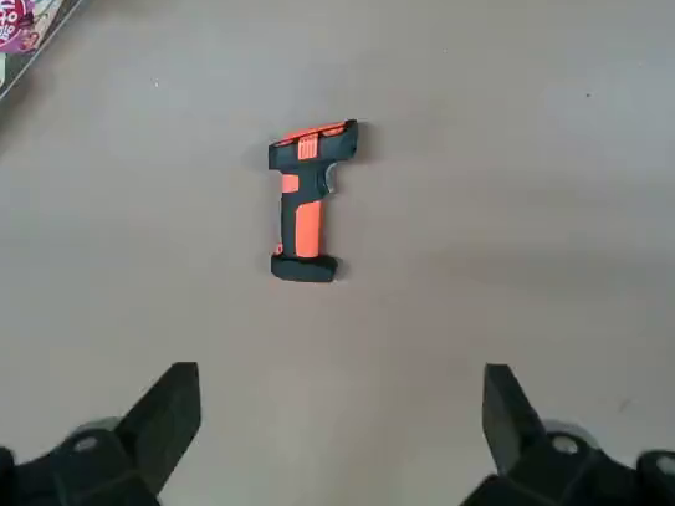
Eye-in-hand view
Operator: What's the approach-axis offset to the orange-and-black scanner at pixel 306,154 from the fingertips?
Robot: 0.378 metres.
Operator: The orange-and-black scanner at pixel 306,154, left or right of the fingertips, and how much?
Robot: Left: 0.067 metres.
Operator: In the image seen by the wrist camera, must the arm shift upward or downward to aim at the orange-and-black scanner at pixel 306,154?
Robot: Up.
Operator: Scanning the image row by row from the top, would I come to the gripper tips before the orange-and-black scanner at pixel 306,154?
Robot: No.
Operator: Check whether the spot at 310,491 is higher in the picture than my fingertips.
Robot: No.
